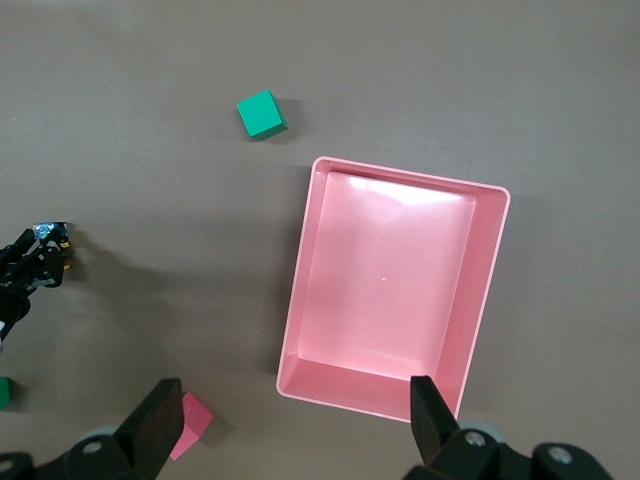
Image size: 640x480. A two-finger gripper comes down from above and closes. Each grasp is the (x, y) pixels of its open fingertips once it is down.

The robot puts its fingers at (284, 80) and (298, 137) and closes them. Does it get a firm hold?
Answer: No

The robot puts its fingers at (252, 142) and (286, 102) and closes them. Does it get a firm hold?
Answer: Yes

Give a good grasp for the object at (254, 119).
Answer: [[242, 127], [288, 107]]

